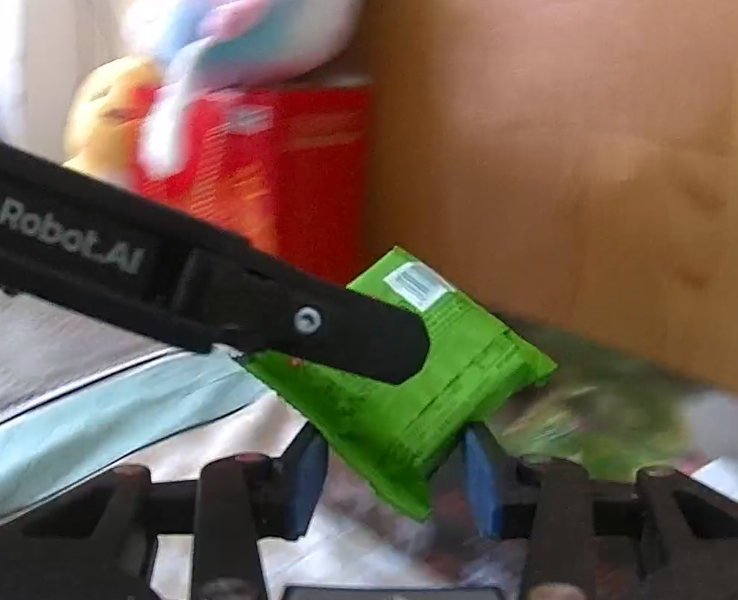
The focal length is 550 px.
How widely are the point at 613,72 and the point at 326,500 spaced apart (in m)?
0.28

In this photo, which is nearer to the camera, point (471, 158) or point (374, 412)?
point (374, 412)

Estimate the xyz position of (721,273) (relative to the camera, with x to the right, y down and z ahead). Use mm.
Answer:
(207, -16, 281)

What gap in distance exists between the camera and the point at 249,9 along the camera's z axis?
30.7 centimetres

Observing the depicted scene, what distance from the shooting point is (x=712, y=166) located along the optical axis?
26.0 cm

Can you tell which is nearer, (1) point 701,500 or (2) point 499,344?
(1) point 701,500

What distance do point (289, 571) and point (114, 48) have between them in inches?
30.43

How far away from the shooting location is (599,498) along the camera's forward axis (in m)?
0.08

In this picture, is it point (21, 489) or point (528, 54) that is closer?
point (21, 489)

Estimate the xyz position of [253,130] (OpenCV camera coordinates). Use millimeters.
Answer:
(-79, -115, 362)

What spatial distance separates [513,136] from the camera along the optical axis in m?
0.35

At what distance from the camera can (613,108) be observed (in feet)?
0.96

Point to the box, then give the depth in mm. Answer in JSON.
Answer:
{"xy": [629, 421], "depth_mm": 276}

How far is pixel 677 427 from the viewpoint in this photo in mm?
256

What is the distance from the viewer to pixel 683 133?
0.869 feet

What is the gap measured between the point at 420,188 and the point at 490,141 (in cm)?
7.2

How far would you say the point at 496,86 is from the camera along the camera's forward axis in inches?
13.48
